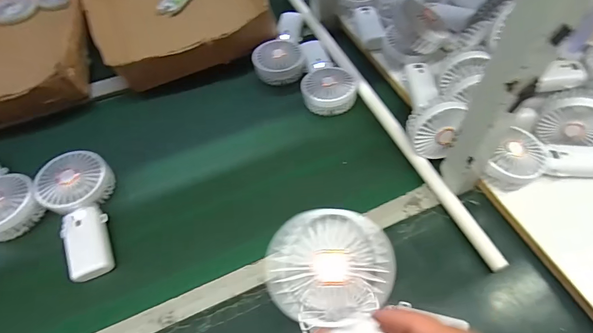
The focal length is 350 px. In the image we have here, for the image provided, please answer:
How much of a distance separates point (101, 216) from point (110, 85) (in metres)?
0.28

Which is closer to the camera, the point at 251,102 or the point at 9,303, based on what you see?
the point at 9,303

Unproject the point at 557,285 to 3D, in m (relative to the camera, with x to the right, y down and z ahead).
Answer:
(0.320, 0.146, 0.386)

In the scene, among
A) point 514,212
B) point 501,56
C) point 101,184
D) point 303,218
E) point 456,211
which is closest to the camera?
point 303,218

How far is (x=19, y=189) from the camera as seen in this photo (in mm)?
511

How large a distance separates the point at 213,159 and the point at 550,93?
49.4 cm

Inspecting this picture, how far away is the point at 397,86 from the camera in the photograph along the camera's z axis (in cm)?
58.1

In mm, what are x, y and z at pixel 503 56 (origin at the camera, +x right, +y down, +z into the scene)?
(187, -99, 300)

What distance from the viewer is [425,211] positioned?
1.522ft

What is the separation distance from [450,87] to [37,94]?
0.64m

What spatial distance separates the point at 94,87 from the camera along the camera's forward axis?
2.167 feet

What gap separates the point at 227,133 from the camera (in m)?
0.58

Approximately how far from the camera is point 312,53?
2.149 ft

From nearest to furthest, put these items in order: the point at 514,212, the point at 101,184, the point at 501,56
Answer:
the point at 501,56 → the point at 101,184 → the point at 514,212

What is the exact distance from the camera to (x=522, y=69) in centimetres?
28.5

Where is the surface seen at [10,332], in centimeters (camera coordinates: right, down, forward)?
(-34.8, 20.7, 46.5)

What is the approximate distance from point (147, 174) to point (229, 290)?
22.6cm

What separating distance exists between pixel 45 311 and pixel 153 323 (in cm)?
16.2

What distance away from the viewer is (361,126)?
571 millimetres

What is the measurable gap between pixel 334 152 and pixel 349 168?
36 mm

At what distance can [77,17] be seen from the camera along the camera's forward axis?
0.70 metres

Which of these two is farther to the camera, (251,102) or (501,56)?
(251,102)

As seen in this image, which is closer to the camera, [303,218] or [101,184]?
[303,218]
